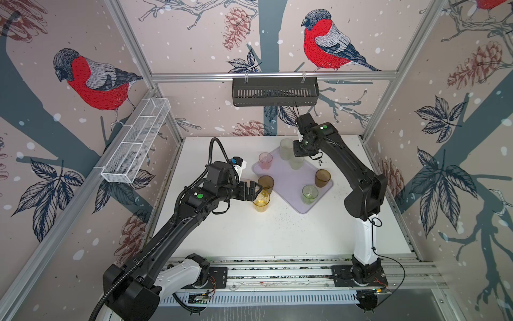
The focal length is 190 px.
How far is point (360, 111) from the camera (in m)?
1.123
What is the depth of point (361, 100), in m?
1.074
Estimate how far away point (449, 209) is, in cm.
69.3
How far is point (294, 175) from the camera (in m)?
1.072
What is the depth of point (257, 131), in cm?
123.9
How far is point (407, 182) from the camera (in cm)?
89.5
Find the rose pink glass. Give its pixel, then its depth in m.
(265, 159), 1.082 m
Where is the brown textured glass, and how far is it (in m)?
(322, 176), 0.996 m
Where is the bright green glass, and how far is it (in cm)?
(309, 194), 96.3 cm
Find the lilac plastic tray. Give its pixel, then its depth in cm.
(288, 180), 100.5 cm
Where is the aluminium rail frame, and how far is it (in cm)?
(403, 272), 69.2 cm
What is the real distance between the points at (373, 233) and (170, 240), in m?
0.575
